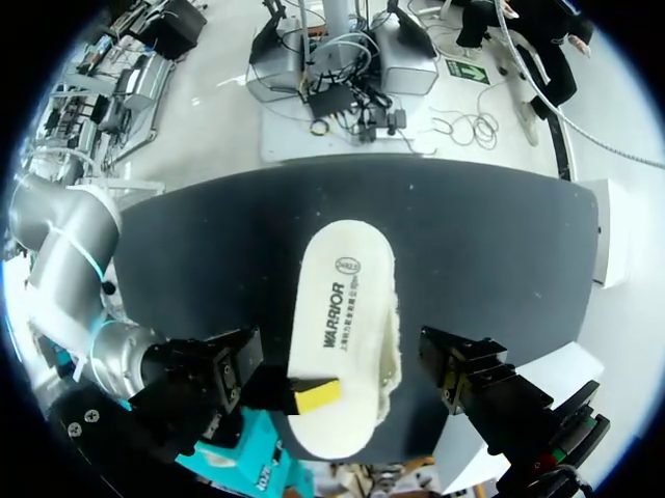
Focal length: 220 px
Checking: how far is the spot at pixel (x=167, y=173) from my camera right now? Approximately 101.3 cm
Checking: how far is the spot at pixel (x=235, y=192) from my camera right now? Approximately 28.0 cm
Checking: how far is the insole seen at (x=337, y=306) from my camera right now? Approximately 15.4 cm
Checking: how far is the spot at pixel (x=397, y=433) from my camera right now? Approximately 34.0 cm
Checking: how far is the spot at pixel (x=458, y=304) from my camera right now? Approximately 28.1 cm
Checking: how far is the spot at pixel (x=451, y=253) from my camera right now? Approximately 27.0 cm
